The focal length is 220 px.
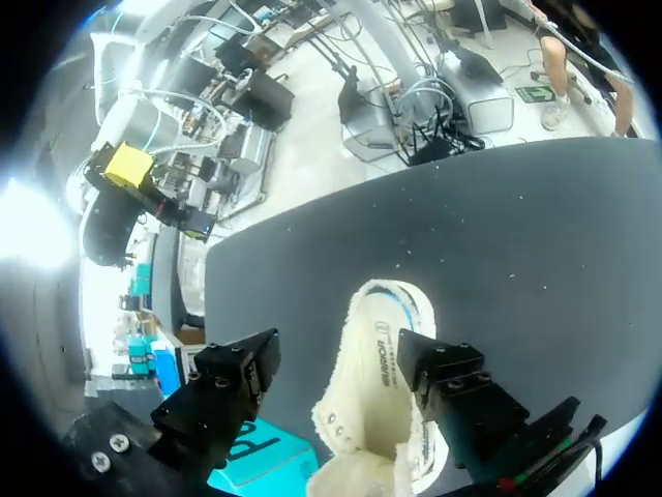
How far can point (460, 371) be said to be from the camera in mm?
62

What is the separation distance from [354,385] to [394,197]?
7.93 inches

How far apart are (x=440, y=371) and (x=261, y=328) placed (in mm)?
340

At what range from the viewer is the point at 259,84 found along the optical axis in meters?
1.44

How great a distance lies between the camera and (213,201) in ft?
7.87

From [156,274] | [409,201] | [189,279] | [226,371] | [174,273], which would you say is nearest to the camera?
[226,371]

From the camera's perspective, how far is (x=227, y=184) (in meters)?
1.90

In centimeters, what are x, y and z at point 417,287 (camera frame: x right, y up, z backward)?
(8.0, -3.2, -20.9)

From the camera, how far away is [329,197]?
0.30 meters

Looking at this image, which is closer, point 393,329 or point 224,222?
point 393,329

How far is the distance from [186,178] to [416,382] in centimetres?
373.2

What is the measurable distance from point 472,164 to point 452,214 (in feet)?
0.21

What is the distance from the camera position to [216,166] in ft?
6.05

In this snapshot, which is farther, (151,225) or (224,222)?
(151,225)

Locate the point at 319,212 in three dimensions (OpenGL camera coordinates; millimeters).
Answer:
(-26, 60, -303)

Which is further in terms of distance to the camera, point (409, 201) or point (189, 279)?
point (189, 279)

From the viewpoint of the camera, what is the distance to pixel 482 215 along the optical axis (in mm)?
178

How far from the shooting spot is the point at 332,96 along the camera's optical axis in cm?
147.2

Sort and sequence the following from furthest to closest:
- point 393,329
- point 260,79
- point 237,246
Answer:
point 260,79
point 237,246
point 393,329

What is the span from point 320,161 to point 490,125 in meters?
1.08

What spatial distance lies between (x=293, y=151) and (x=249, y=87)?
2.517 feet

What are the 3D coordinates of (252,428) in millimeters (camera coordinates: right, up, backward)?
(-156, -317, -286)

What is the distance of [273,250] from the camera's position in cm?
35.1
